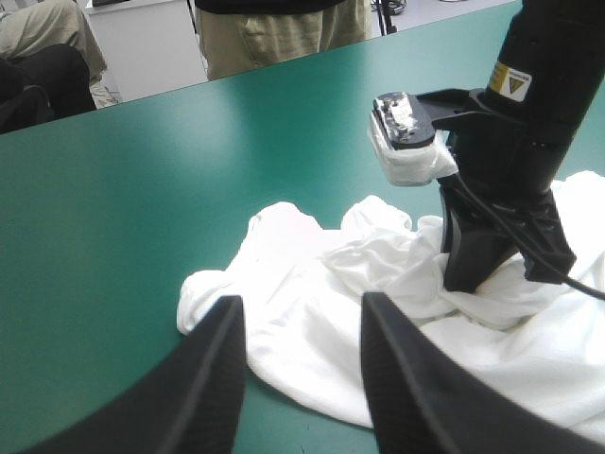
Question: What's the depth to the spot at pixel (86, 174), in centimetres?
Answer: Around 57.4 cm

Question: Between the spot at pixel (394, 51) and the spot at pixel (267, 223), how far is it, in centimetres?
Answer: Around 44.7 cm

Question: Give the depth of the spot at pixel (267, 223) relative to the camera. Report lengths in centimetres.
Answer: Around 43.0 cm

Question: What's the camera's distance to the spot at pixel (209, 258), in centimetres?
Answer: Around 43.9 cm

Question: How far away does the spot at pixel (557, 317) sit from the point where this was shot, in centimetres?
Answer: Around 32.4 cm

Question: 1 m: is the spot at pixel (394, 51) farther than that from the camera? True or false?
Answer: False

